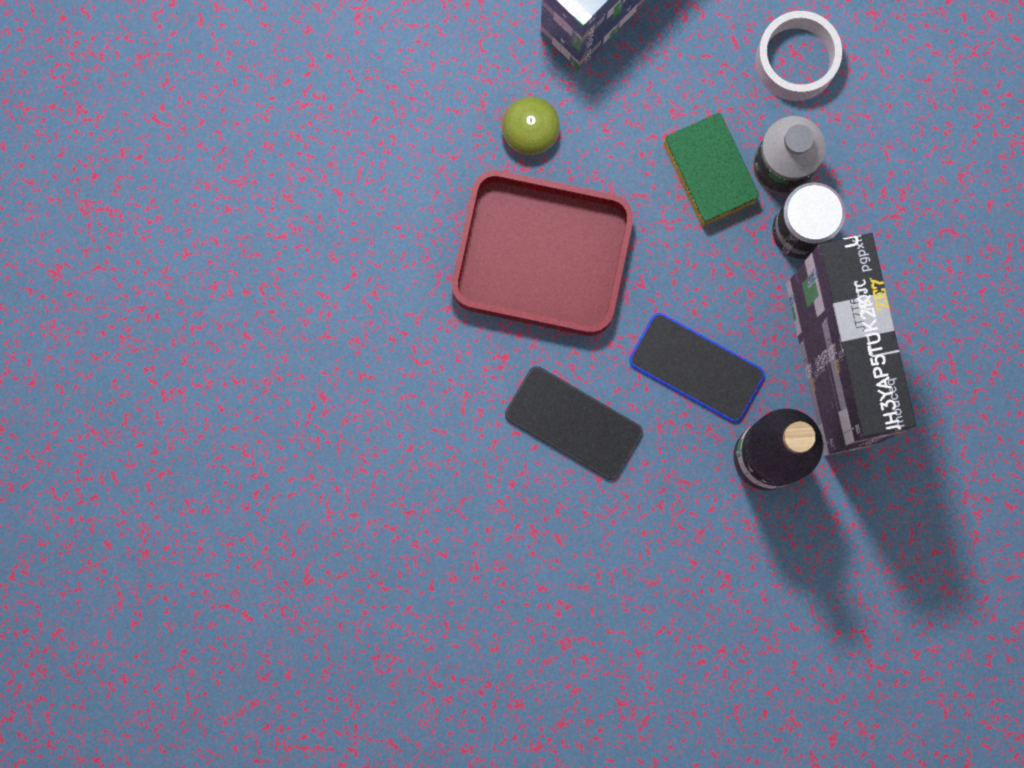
Q1. Distance from the tray near (542,252) to the can near (808,219) (cm)? Leave out the unit.
A1. 31

Q2. Distance from point (858,390) to the sponge near (711,169) (cm)? Leave out the unit.
A2. 39

Q3. Distance from point (740,390) to the bottle near (778,449) (cm)? Leave out the unit.
A3. 24

Q4. Distance from point (723,393) to point (604,223) (cm)? Leave out the unit.
A4. 23

Q5. Distance from point (357,336) to point (917,647) (cm)? Leave out the unit.
A5. 71

